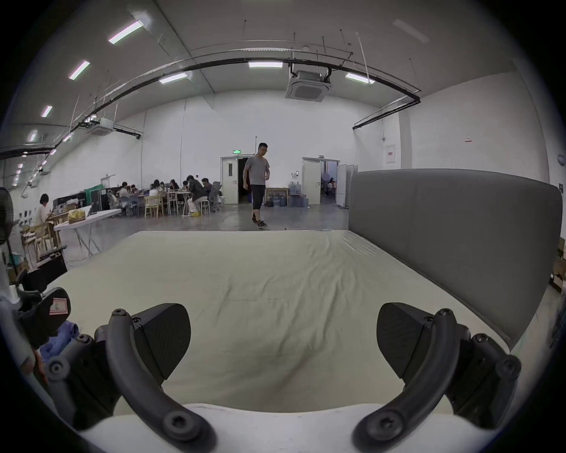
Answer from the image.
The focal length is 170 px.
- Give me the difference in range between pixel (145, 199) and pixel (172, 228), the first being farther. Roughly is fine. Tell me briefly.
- Roughly 90 cm.
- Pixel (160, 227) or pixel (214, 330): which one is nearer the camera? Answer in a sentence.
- It looks like pixel (214, 330) is nearer.
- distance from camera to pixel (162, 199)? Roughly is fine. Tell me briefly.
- Close to 455 cm.
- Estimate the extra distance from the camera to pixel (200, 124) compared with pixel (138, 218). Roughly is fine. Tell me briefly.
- By about 182 cm.
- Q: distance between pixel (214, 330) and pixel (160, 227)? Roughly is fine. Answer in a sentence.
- That's roughly 407 cm.
